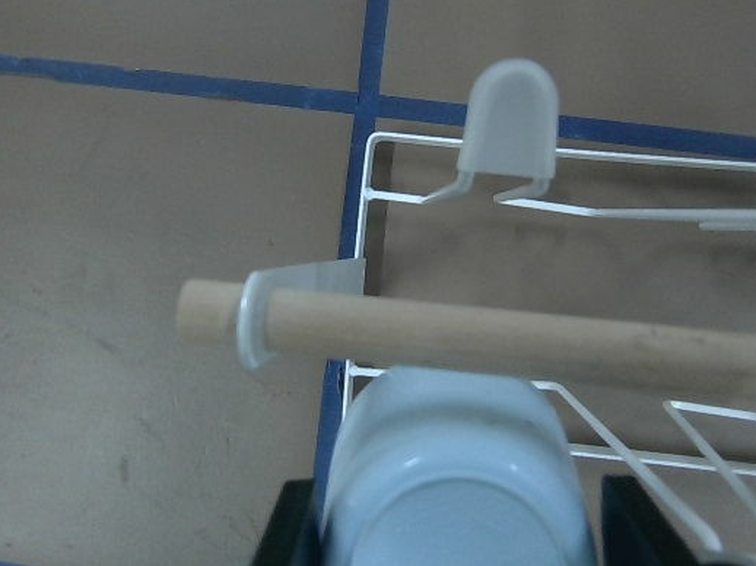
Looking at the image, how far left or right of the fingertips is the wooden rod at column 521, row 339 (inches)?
0.4 to the right
